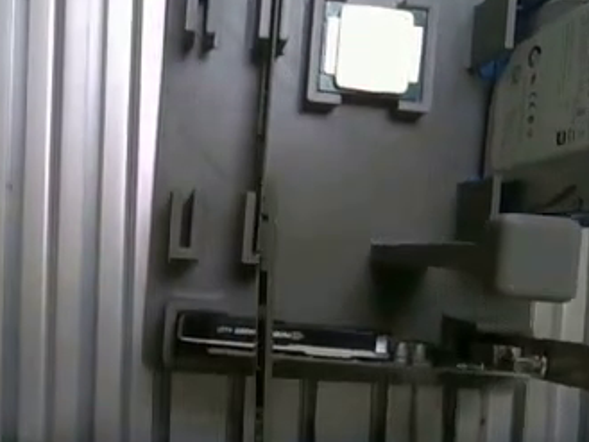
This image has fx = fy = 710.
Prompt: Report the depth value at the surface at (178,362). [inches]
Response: The depth is 13.8 inches.

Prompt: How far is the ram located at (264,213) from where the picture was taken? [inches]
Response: About 14.0 inches from the camera.

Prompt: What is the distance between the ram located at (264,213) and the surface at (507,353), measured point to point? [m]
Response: Looks like 0.131 meters.

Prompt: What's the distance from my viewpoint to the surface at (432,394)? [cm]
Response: It's roughly 39.4 centimeters from the lens.

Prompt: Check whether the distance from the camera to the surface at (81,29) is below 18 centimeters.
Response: no

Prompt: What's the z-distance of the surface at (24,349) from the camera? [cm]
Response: 34.6 centimeters, roughly.

